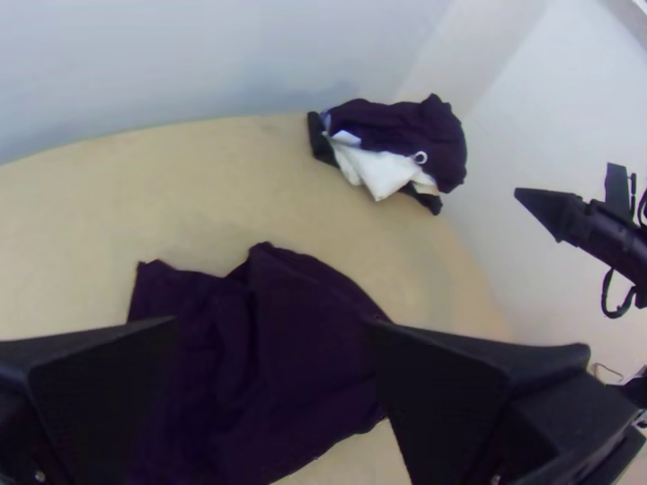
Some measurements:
Along the viewing direction, how far away is the spot at pixel (113, 10)? 25.8 cm
Compute the depth of the spot at pixel (392, 75) in camera coordinates. 85.1 cm
whats closer to the camera the spot at pixel (432, 65) or the spot at pixel (359, 407) the spot at pixel (359, 407)
I'd like to know which is nearer the camera: the spot at pixel (329, 433) or the spot at pixel (516, 316). the spot at pixel (329, 433)
If I'm looking through this camera, how far away is the spot at pixel (191, 110)? 51.5 cm
